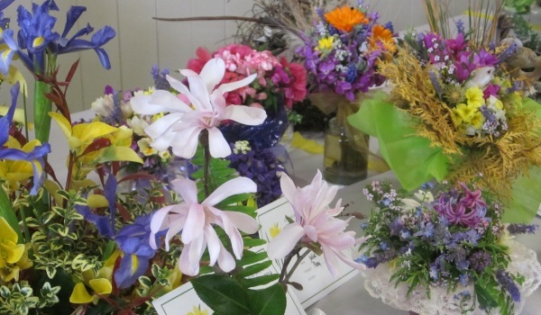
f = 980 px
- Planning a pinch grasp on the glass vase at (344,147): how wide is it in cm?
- About 6.5 cm.
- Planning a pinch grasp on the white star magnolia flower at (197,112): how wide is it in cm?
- About 9.2 cm.
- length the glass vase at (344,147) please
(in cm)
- About 13.2 cm.
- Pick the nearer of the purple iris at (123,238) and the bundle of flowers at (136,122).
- The purple iris.
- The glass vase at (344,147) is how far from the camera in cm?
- About 147.5 cm.
